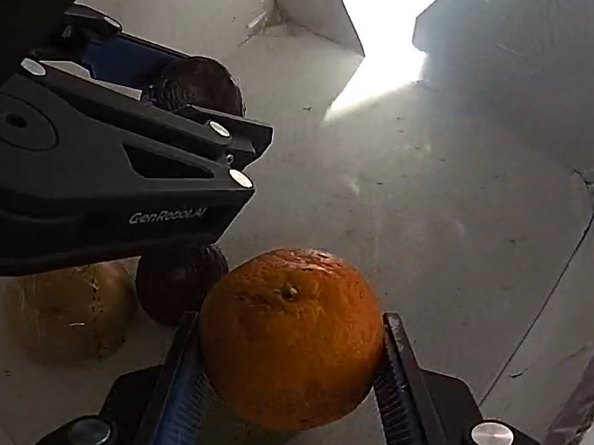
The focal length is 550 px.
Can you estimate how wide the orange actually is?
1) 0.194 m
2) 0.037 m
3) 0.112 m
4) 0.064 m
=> 2
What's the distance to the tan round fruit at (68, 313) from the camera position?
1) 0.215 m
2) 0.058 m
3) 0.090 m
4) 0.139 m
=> 1
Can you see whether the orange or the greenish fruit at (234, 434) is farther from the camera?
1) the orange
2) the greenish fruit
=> 2
